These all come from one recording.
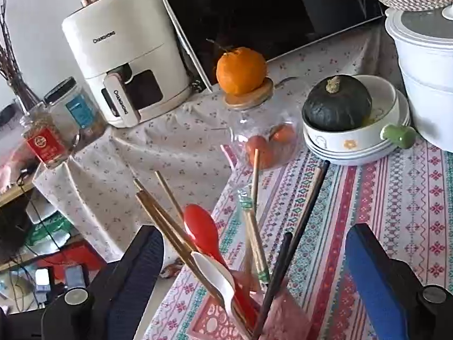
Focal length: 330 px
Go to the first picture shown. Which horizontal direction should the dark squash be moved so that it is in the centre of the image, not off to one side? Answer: left
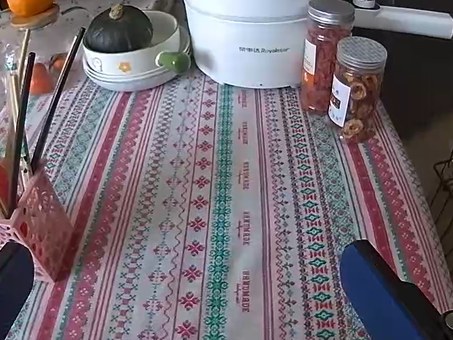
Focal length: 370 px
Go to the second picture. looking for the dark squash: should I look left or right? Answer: left
